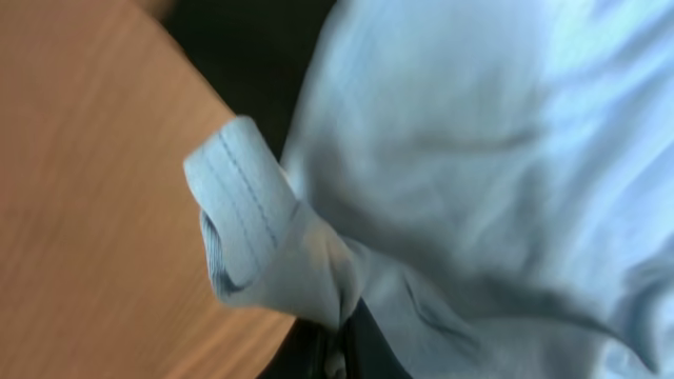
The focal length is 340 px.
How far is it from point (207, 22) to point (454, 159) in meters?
0.131

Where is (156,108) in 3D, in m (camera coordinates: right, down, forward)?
(-0.090, -0.040, 0.173)

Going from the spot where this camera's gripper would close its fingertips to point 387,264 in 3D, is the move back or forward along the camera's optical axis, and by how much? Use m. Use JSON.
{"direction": "forward", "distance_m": 0.068}

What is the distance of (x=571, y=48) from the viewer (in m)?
0.140

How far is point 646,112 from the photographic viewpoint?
14.2cm

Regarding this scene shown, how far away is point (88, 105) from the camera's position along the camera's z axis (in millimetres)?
177

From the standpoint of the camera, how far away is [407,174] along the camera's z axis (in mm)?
154

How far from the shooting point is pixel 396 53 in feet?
0.469

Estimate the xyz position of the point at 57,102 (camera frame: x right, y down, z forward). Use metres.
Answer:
(-0.146, -0.045, 0.178)

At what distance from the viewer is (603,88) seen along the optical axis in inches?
5.65

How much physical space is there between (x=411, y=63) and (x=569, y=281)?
125mm

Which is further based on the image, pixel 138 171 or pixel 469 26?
pixel 138 171

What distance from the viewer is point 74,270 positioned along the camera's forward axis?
0.195 meters

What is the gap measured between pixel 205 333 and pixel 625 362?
0.702ft

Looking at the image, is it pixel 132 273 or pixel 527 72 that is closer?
pixel 527 72

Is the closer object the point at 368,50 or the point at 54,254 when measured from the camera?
the point at 368,50

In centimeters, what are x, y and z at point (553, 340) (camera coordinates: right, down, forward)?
(10.7, 7.4, 16.4)

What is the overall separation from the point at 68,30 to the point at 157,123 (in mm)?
64

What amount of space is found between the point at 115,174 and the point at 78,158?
22 millimetres

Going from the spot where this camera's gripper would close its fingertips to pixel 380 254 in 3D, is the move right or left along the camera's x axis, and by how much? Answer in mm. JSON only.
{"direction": "right", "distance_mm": 23}

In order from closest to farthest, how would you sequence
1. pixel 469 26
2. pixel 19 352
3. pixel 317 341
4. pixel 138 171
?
pixel 317 341
pixel 469 26
pixel 138 171
pixel 19 352

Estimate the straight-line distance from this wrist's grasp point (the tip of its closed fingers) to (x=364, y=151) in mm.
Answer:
79

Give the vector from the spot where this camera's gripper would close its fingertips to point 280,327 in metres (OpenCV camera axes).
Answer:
(-0.029, 0.042, 0.093)

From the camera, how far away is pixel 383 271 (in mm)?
163

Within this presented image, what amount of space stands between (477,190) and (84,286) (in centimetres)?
22.2

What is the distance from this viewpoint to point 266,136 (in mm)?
166

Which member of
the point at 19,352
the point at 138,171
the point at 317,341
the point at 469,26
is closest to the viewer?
the point at 317,341
